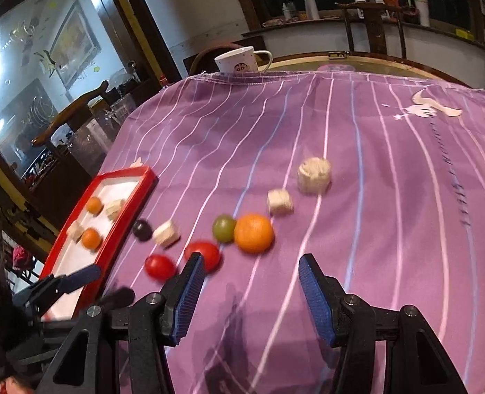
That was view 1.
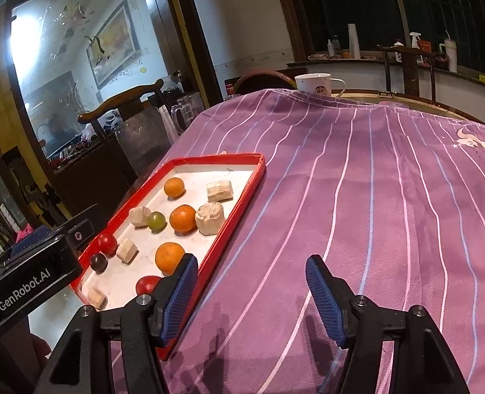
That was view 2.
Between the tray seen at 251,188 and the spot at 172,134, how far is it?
Straight line: 36.3cm.

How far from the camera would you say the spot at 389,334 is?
5.5cm or so.

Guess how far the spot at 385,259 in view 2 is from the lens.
Looks like 16.2cm.

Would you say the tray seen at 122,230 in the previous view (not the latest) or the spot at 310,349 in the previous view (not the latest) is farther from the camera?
That would be the tray seen at 122,230 in the previous view (not the latest).

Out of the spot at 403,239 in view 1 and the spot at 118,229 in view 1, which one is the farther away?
The farther one is the spot at 118,229 in view 1.

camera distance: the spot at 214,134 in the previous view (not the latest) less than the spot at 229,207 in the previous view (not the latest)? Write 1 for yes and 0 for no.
0

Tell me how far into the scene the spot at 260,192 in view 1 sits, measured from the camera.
23.6cm from the camera.

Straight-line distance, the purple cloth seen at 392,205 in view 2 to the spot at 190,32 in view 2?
Close to 191.5cm.

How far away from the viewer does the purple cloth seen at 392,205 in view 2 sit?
Depth: 20.8cm.

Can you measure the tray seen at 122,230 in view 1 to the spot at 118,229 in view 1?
About 0.8cm.

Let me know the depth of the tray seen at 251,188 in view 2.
The camera is 27.5cm from the tray seen at 251,188 in view 2.

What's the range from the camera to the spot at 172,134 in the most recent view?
The depth is 53.5cm.

